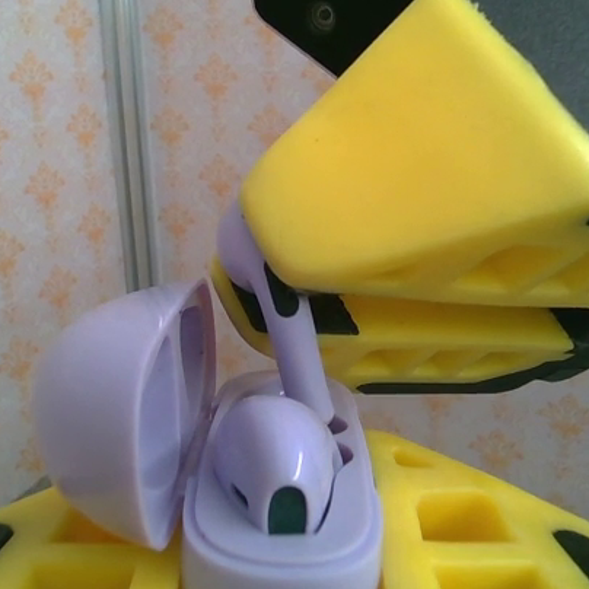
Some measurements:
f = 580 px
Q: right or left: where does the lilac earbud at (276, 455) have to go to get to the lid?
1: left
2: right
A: 1
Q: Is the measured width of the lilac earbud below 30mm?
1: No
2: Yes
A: 2
